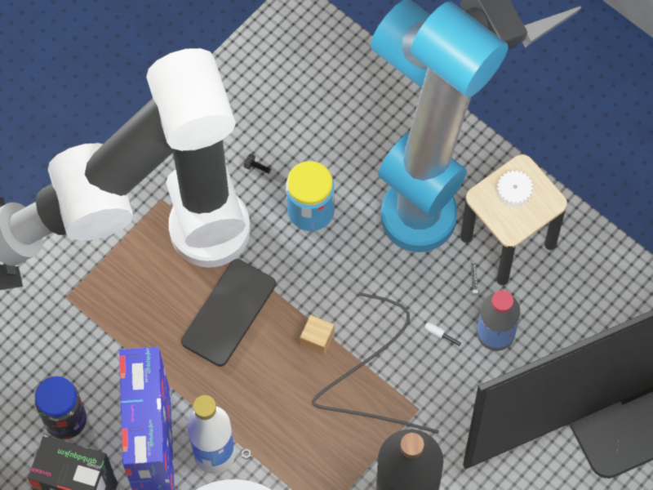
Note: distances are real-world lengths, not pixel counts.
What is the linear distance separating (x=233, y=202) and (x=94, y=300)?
0.27 m

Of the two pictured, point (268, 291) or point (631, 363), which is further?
point (268, 291)

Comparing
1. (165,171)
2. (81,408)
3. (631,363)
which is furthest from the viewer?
(165,171)

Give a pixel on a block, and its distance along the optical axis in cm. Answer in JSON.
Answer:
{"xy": [317, 335], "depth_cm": 299.6}

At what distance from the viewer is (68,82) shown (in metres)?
4.23

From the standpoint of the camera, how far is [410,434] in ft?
8.71

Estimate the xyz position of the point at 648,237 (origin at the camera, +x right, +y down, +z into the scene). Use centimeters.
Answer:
(64.4, -1.6, 408.6)

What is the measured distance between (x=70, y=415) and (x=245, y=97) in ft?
1.98

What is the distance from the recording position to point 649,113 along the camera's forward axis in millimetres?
4189

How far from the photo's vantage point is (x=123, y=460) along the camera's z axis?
2.76m

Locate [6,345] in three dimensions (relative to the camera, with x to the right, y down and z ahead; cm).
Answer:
(-47.6, 15.0, 303.5)

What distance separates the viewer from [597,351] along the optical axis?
261.4 centimetres

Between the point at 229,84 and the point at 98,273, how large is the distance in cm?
37.0

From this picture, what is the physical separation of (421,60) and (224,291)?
55.5 cm

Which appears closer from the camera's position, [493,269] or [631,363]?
[631,363]

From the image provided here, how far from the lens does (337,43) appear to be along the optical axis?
322.0cm

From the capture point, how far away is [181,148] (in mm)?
2690

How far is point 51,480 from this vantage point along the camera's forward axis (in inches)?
110.06
